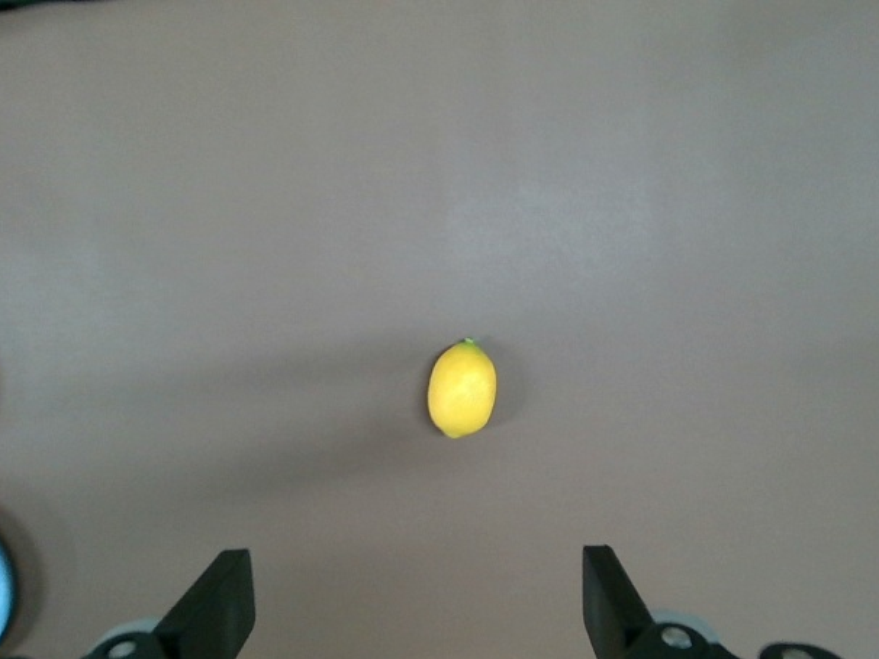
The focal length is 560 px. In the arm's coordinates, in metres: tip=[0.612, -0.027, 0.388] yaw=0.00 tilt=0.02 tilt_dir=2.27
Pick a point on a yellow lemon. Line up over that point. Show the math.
Yellow lemon: pixel (463, 381)
Spot straight below the gripper: (446, 380)
Offset right in the image ≈ 0.015 m
Offset up in the image ≈ -0.001 m
Image right, in the arm's axes = (cos(yaw), sin(yaw)) = (cos(0.00), sin(0.00)) = (1.000, 0.000)
Image up, in the arm's axes = (-sin(yaw), cos(yaw)) = (0.000, 1.000)
Move = offset right × image right + offset up × image up = 0.015 × (1.000, 0.000) + (-0.001) × (0.000, 1.000) = (0.015, -0.001) m
Target = tip + move = (0.612, -0.027) + (0.015, -0.001) = (0.627, -0.028) m
Distance to move = √(0.015² + (-0.001)²) = 0.015 m
Already lined up (within 0.02 m)? 0.015 < 0.02, so yes
